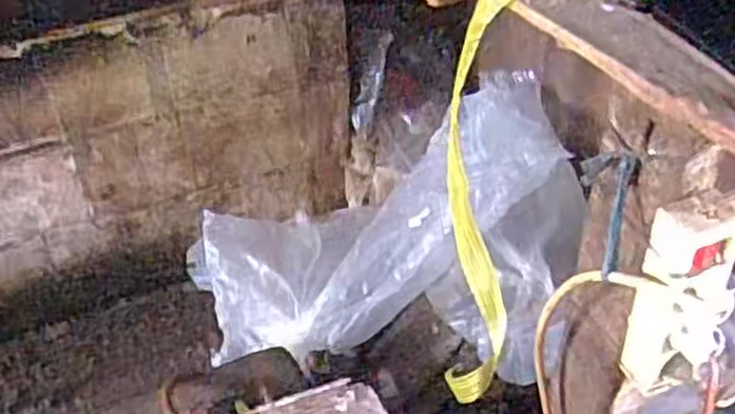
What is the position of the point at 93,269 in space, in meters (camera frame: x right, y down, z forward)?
(-0.600, 0.137, 1.772)

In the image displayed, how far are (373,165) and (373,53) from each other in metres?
0.27

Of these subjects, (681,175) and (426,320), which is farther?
(426,320)

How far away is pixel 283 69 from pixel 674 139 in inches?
47.76

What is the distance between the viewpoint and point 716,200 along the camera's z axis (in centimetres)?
56.4

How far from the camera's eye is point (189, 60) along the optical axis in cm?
158.6

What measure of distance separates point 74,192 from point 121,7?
395mm

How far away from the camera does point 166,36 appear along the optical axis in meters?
1.53

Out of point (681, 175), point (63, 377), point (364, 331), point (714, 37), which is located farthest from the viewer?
point (63, 377)

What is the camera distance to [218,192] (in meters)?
1.81

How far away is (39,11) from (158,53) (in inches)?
8.57

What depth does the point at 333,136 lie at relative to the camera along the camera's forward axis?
1849mm

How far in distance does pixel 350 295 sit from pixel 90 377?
0.59m

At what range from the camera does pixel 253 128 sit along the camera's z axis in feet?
5.71

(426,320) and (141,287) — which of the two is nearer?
(426,320)

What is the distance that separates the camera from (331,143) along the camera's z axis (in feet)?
6.08

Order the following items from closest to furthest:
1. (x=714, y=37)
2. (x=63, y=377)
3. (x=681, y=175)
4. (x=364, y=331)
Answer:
(x=681, y=175) → (x=714, y=37) → (x=364, y=331) → (x=63, y=377)

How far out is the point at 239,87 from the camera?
5.476ft

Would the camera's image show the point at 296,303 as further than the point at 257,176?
No

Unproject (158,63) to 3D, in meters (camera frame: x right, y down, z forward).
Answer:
(-0.402, -0.276, 1.560)

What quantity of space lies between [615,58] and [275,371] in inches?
40.57

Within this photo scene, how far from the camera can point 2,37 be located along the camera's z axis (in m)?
1.42

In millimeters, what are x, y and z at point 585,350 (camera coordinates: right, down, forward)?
(212, 139, 775)
